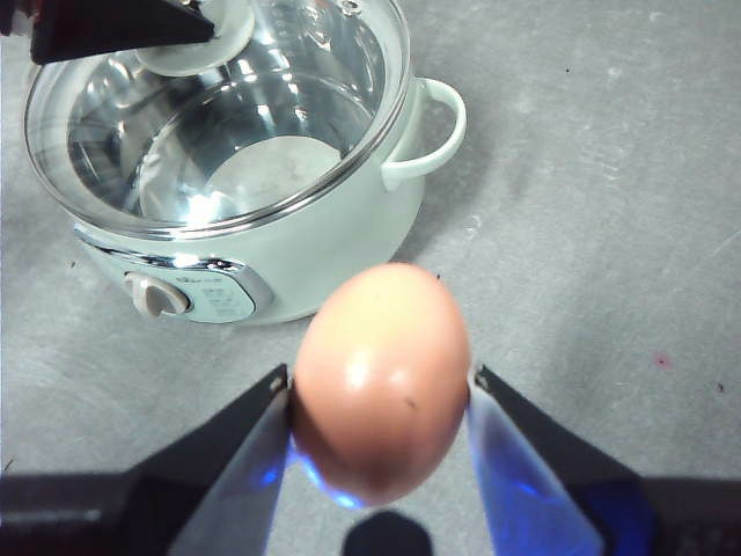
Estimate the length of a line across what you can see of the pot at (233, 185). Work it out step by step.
True span ≈ 23.0 cm
Opposite edges: (75, 231), (440, 82)
Span in pixels = √((440 − 75)² + (231 − 82)²) = 394 px
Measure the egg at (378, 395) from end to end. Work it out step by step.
True span ≈ 5.3 cm
Opposite edges: (372, 503), (387, 264)
Span in pixels = √((387 − 372)² + (503 − 264)²) = 239 px
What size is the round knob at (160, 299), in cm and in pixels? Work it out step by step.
True span ≈ 3.6 cm
Opposite edges: (128, 289), (187, 309)
Span in pixels = √((187 − 128)² + (309 − 289)²) = 62 px
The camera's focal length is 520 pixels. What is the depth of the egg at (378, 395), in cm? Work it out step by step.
Depth = focal length × true span ÷ span in pixels = 520 × 5.3 ÷ 239 = 11.5 cm
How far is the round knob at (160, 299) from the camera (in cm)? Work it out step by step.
Depth = focal length × true span ÷ span in pixels = 520 × 3.6 ÷ 62 = 30.2 cm
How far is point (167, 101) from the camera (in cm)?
41.8
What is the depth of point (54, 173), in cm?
31.2
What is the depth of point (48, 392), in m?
0.386
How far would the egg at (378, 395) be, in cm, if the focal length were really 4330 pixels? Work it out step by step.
Depth = focal length × true span ÷ span in pixels = 4330 × 5.3 ÷ 239 = 96.0 cm
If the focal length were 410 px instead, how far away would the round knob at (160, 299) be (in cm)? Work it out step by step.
Depth = focal length × true span ÷ span in pixels = 410 × 3.6 ÷ 62 = 23.8 cm
